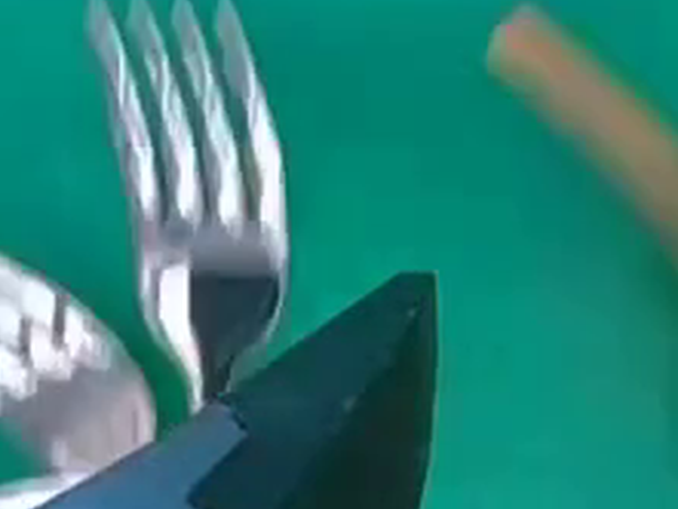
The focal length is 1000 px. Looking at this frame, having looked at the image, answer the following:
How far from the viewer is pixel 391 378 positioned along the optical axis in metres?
0.083

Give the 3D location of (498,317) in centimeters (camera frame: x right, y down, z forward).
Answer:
(2.3, 0.9, 14.4)

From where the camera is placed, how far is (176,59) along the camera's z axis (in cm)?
14.0

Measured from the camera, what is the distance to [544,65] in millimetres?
130

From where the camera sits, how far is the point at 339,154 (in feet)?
0.460

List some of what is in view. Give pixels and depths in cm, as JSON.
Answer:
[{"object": "gold fork handle", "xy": [636, 191], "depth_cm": 13.3}]

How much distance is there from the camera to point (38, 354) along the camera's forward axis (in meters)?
0.161

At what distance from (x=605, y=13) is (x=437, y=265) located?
4.2cm

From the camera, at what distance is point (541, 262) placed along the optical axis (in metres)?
0.140

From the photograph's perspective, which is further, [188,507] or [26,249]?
[26,249]

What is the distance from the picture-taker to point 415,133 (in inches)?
5.39

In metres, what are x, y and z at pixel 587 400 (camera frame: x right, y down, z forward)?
(0.037, 0.022, 0.146)

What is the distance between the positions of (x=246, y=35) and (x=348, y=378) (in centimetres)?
7.0

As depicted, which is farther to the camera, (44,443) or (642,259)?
(44,443)

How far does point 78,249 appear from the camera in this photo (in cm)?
15.4

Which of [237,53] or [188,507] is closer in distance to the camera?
[188,507]

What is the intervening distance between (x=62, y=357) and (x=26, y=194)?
2.5cm
